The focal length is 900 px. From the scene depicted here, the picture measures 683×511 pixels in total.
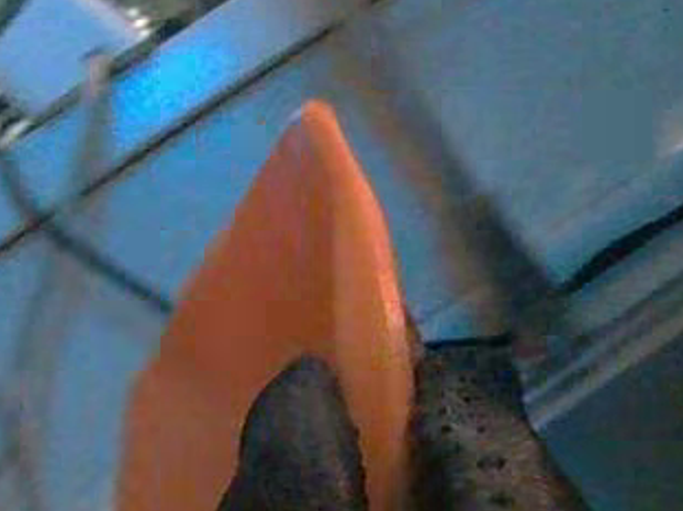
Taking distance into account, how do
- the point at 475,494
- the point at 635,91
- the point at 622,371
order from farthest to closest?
the point at 635,91, the point at 622,371, the point at 475,494

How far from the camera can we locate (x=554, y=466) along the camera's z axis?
0.075 m

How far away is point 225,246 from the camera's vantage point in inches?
6.48

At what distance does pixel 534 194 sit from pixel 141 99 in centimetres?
21.1

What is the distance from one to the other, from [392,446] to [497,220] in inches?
13.14

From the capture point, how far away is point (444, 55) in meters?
0.458

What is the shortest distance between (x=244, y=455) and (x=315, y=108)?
0.211 ft

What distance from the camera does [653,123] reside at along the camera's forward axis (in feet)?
1.612

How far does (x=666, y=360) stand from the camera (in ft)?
1.308

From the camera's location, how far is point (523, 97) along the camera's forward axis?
47.3 centimetres

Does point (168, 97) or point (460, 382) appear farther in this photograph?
point (168, 97)

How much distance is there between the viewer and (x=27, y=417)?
427mm

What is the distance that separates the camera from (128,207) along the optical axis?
0.423 meters

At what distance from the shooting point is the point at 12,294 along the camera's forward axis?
414 millimetres

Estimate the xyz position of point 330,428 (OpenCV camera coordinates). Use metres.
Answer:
(-0.001, 0.016, 0.079)

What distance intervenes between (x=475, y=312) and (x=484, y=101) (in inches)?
4.27

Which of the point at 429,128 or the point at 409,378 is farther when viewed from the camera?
the point at 429,128

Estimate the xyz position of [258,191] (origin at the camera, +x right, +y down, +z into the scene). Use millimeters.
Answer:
(-14, -10, 149)

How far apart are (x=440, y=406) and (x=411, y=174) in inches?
14.74

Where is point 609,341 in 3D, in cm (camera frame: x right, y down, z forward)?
(12.4, 4.1, 41.5)

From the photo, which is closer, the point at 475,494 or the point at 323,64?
the point at 475,494

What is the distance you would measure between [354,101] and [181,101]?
8.4 cm

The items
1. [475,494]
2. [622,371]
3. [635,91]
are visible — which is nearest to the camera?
[475,494]
